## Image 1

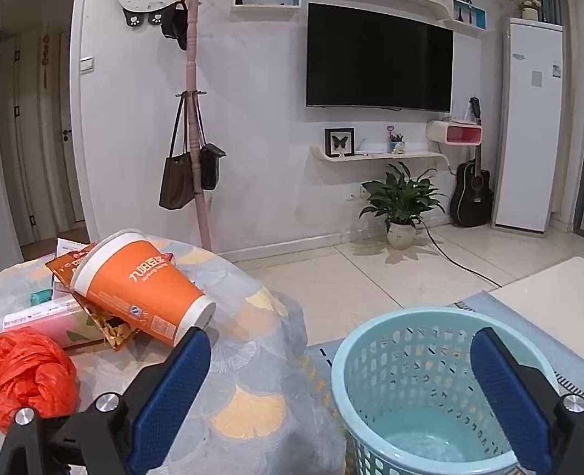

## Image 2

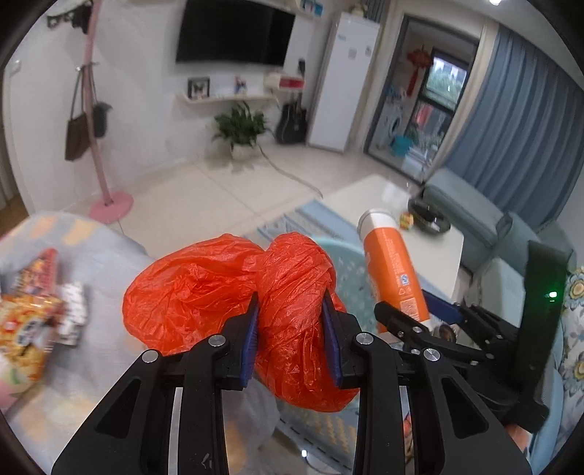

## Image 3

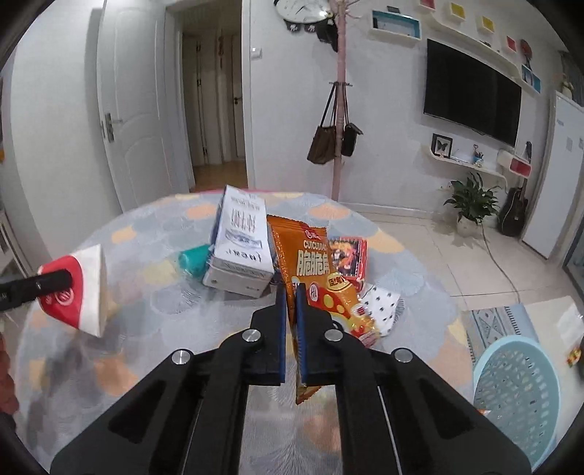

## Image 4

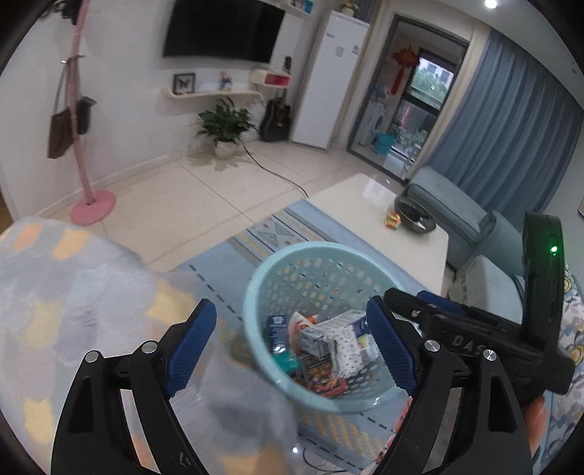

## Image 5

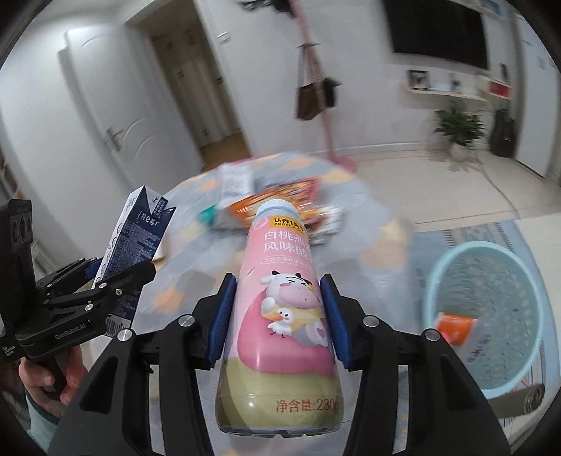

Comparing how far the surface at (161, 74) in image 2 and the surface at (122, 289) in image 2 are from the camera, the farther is the surface at (161, 74) in image 2.
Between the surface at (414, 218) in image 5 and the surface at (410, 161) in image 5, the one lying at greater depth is the surface at (410, 161) in image 5.
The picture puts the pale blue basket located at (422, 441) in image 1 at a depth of 0.46 metres.
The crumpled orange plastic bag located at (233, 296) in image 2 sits 0.12 metres from the camera.
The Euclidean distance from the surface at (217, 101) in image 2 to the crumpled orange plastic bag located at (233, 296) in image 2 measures 1.97 metres.
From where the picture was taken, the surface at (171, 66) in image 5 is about 2.17 metres away.
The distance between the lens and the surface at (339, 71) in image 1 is 1.79 metres.
